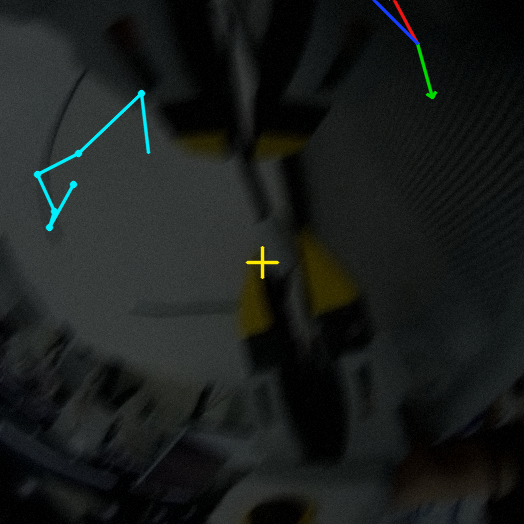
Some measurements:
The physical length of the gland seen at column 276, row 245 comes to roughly 0.030 meters.
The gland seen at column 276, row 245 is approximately 0.020 meters in width.
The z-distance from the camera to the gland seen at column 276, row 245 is 0.109 meters.
